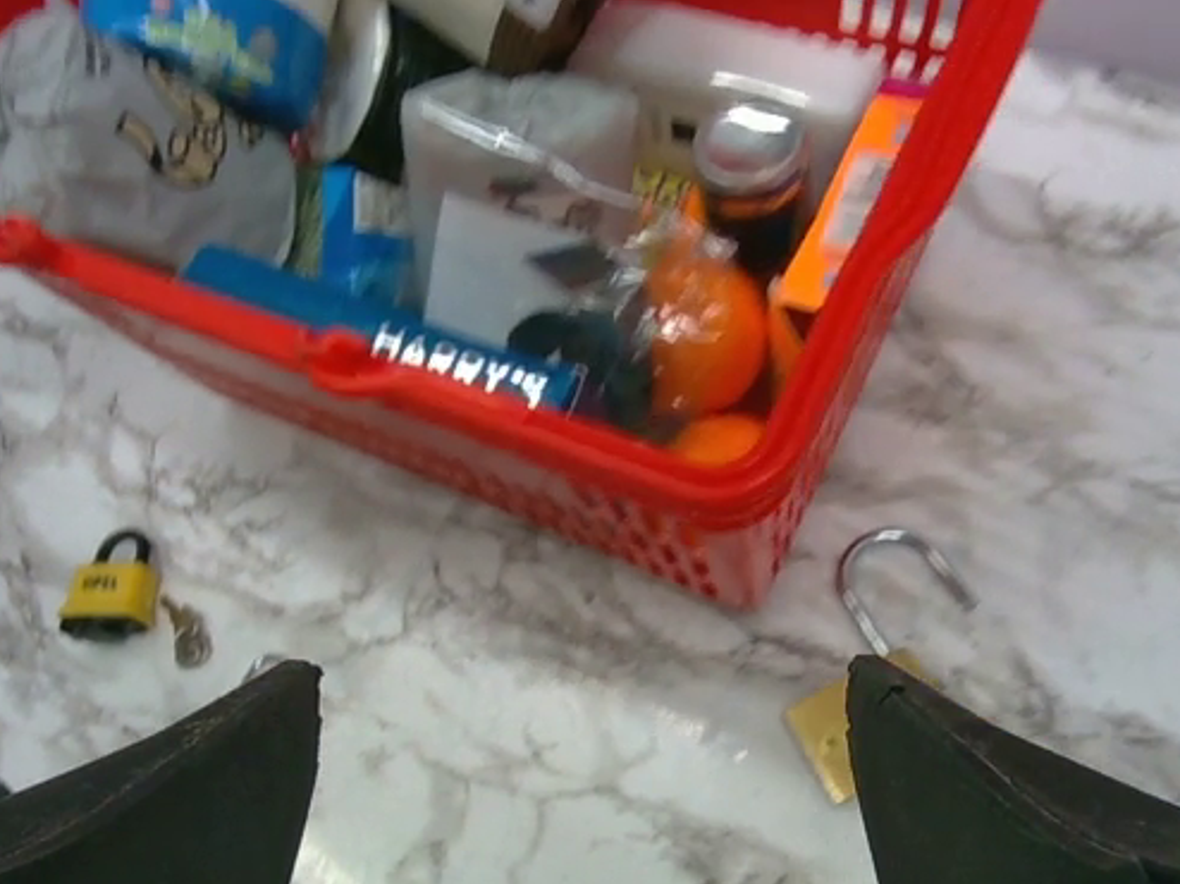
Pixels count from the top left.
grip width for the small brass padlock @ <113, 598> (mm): 46
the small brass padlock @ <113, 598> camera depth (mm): 535
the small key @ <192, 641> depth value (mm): 545
